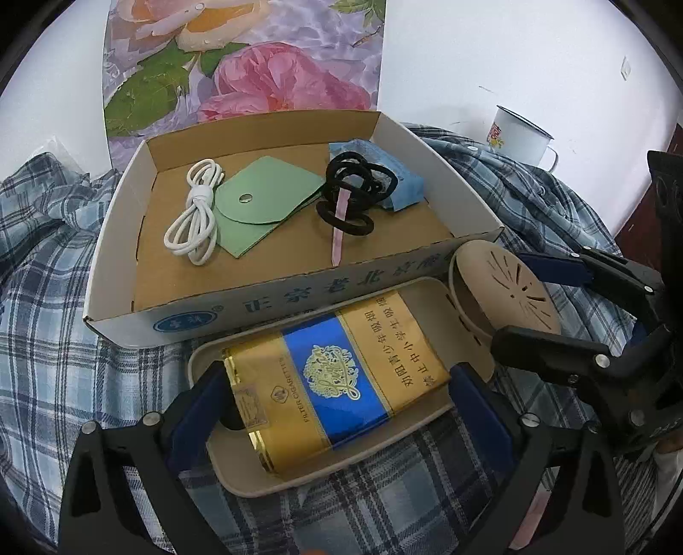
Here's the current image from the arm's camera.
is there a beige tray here yes
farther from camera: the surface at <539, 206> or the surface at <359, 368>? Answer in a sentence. In this photo, of the surface at <539, 206> and the surface at <359, 368>, the more distant one is the surface at <539, 206>.
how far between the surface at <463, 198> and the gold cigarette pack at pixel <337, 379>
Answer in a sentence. The estimated distance from the gold cigarette pack at pixel <337, 379> to the surface at <463, 198> is 155 millimetres.
